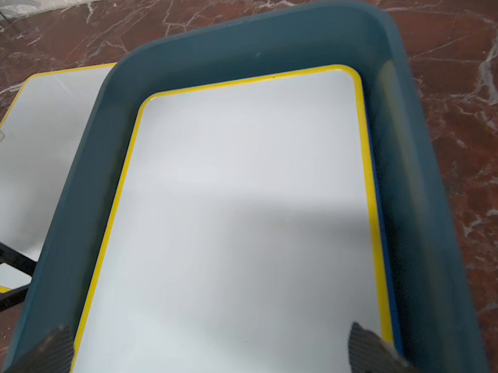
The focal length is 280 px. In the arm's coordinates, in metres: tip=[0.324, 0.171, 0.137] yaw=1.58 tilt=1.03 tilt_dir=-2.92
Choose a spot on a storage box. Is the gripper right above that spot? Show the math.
Storage box: at (250, 29)
Spot straight below the gripper: (264, 349)
Error right in the image ~ 0.017 m (measured parallel to the ground, though from here the point appears left of the landing spot)
Error up in the image ~ 0.229 m
Image right, in the arm's axes = (cos(yaw), sin(yaw)) = (cos(1.58), sin(1.58)) = (-0.009, 1.000)
Image up, in the arm's axes = (-sin(yaw), cos(yaw)) = (-1.000, -0.009)
Move = error right * image right + error up * image up = 0.017 * (-0.009, 1.000) + 0.229 * (-1.000, -0.009) = (-0.229, 0.015) m
Target = tip + move = (0.324, 0.171) + (-0.229, 0.015) = (0.095, 0.186) m
Distance to move = sqrt((-0.229)**2 + 0.015**2) = 0.229 m
Lined up (within 0.02 m)? 0.229 >= 0.02, so no
